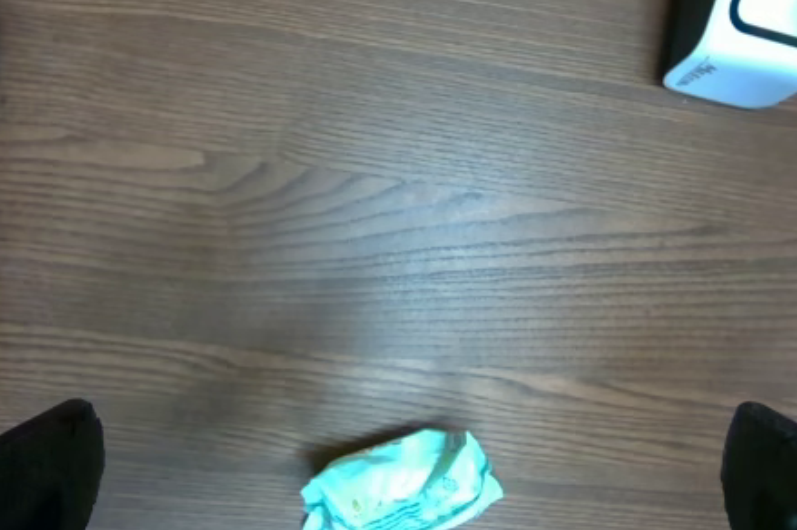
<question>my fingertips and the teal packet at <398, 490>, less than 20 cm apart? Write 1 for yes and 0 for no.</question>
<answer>0</answer>
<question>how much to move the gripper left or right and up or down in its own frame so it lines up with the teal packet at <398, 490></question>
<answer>0.3 cm to the left; 22.1 cm down</answer>
